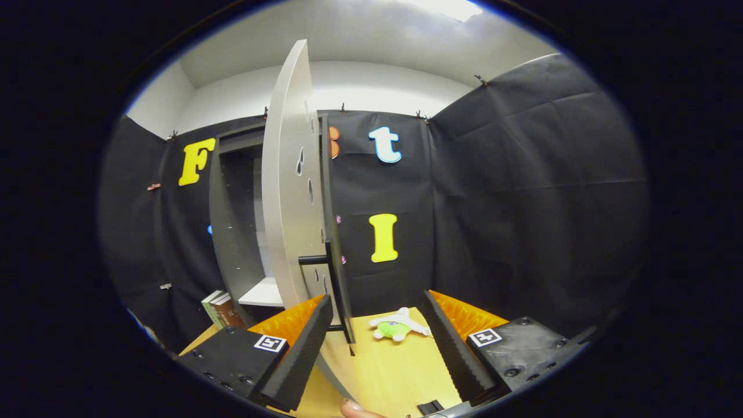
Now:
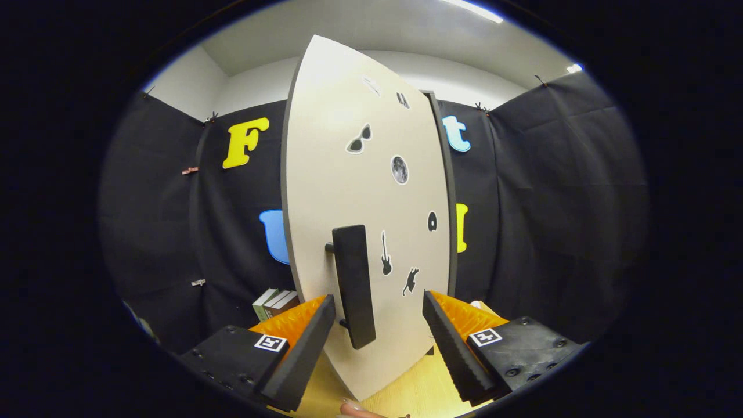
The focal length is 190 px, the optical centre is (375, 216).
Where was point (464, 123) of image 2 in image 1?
[397, 134]
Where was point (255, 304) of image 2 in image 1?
[203, 302]
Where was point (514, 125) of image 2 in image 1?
[450, 131]
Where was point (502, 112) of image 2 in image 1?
[441, 119]
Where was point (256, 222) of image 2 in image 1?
[206, 233]
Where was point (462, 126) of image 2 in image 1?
[394, 137]
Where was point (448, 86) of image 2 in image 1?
[390, 95]
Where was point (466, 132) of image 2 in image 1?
[398, 142]
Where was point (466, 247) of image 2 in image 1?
[398, 255]
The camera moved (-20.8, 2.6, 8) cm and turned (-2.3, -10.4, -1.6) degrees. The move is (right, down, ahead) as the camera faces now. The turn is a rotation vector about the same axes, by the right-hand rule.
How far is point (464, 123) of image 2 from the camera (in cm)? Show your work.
Same point in image 1: (397, 134)
Lens distortion: too large to triangulate
Depth by eye: about 104.0 cm
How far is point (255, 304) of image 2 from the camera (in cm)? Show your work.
Same point in image 1: (203, 302)
Lens distortion: too large to triangulate
Depth by eye: about 47.7 cm
